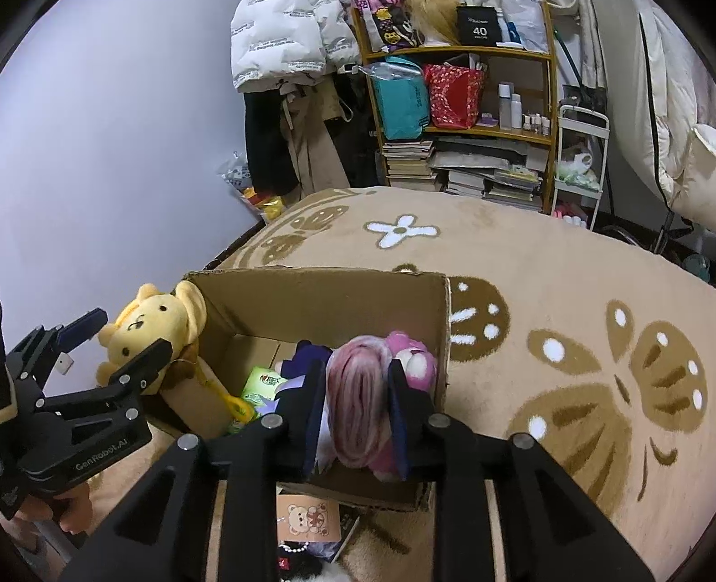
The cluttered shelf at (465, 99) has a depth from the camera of 76.5 cm.
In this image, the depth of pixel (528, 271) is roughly 31.1 cm.
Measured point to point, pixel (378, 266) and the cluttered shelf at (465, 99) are 83.9 cm apart.
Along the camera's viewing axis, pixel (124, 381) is 10.5 cm out.
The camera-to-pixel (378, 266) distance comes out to 35.8 cm.
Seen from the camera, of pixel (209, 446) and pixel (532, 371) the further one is pixel (532, 371).
